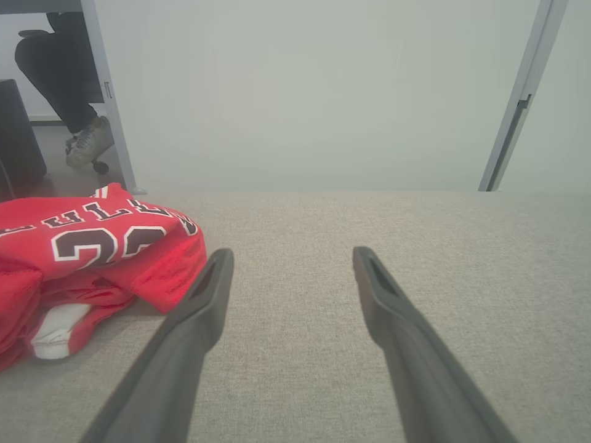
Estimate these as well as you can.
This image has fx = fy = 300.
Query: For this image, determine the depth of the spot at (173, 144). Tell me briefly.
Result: Its depth is about 0.788 metres.
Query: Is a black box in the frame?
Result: Yes.
